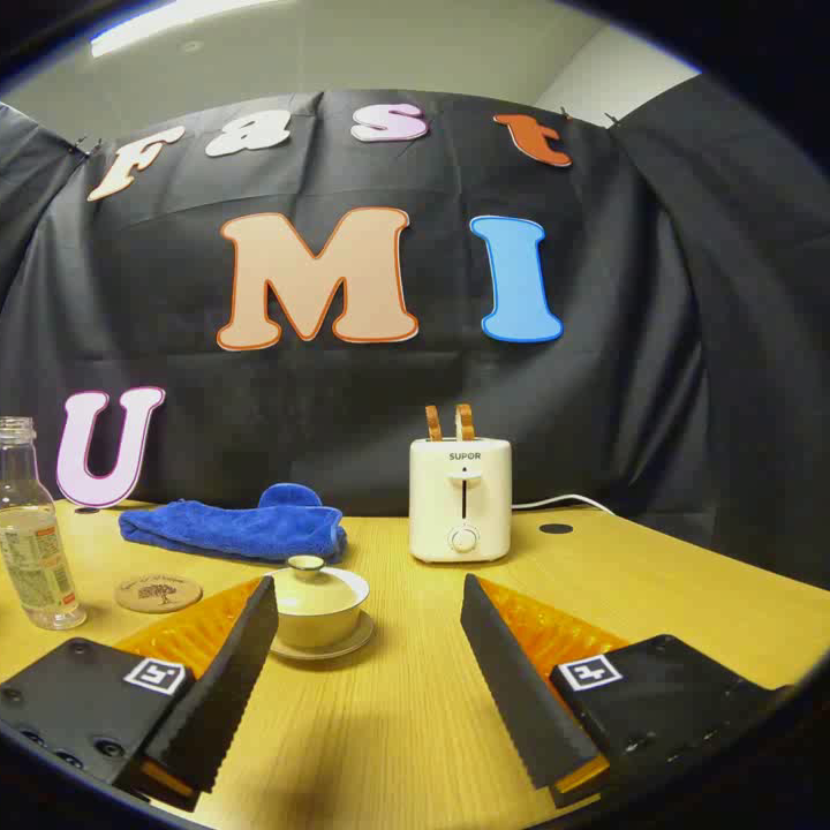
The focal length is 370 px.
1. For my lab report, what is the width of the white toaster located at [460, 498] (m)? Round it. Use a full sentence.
The white toaster located at [460, 498] is roughly 0.13m across.
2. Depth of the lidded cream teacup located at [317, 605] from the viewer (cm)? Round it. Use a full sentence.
Looking through the camera, the lidded cream teacup located at [317, 605] is about 23cm away.
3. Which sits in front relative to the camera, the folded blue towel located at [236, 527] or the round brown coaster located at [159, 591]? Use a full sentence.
Between the round brown coaster located at [159, 591] and the folded blue towel located at [236, 527], the nearer to the camera turns out to be the round brown coaster.
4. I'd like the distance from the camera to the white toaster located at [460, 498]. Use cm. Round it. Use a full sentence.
The white toaster located at [460, 498] has a depth from the camera of 43cm.
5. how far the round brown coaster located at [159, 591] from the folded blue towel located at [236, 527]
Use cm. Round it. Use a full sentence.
The distance from the round brown coaster located at [159, 591] to the folded blue towel located at [236, 527] is 19cm.
